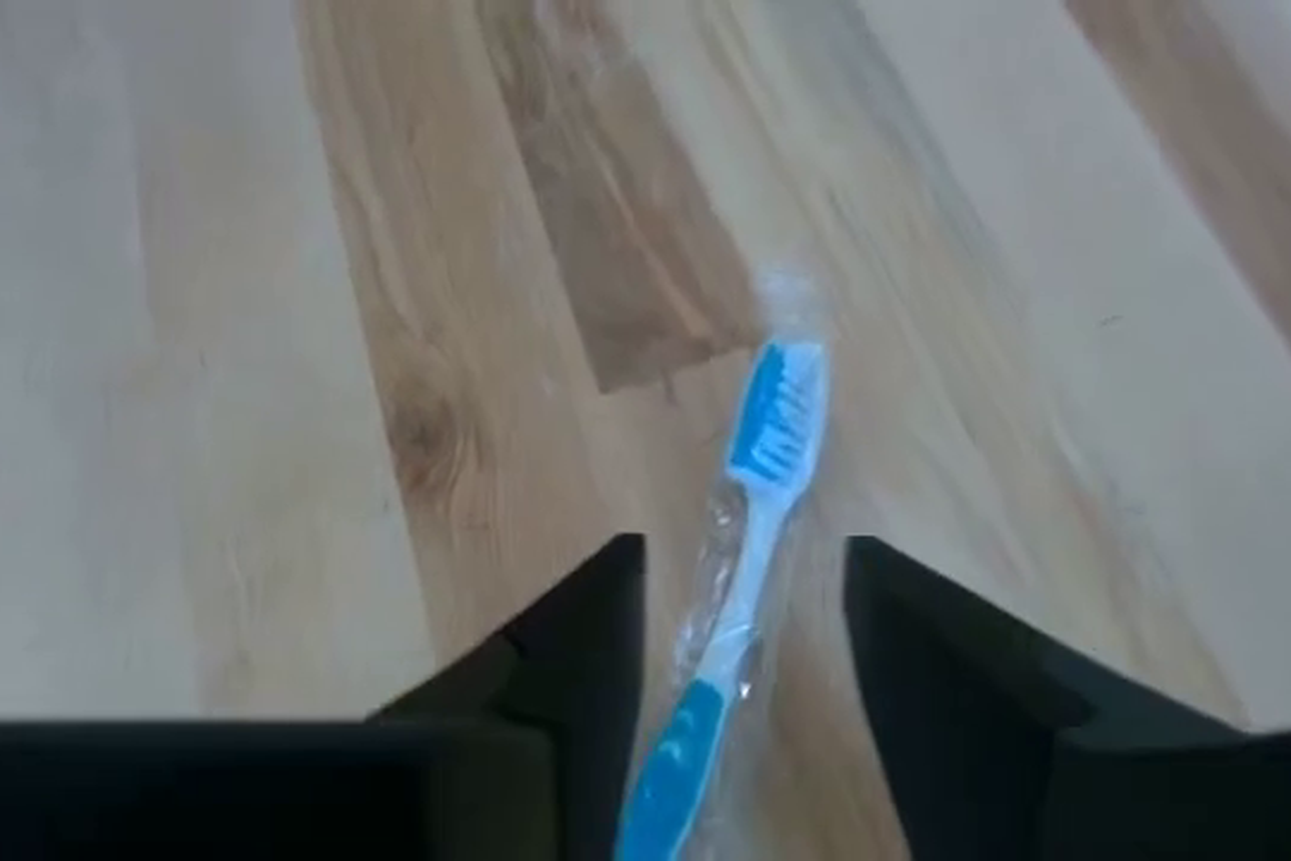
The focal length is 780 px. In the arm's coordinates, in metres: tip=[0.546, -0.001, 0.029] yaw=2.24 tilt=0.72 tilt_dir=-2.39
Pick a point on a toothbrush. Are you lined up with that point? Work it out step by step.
Toothbrush: pixel (780, 429)
Going straight down, the gripper lands at: (742, 601)
Offset right in the image ≈ 0.008 m
Offset up in the image ≈ 0.032 m
Image right, in the arm's axes = (cos(yaw), sin(yaw)) = (cos(2.24), sin(2.24)) = (-0.620, 0.784)
Image up, in the arm's axes = (-sin(yaw), cos(yaw)) = (-0.784, -0.620)
Move = offset right × image right + offset up × image up = 0.008 × (-0.620, 0.784) + 0.032 × (-0.784, -0.620) = (-0.030, -0.014) m
New position = tip + move = (0.546, -0.001) + (-0.030, -0.014) = (0.516, -0.015) m
Distance to move = √((-0.030)² + (-0.014)²) = 0.033 m
Lined up (within 0.02 m)? 0.033 ≥ 0.02, so no
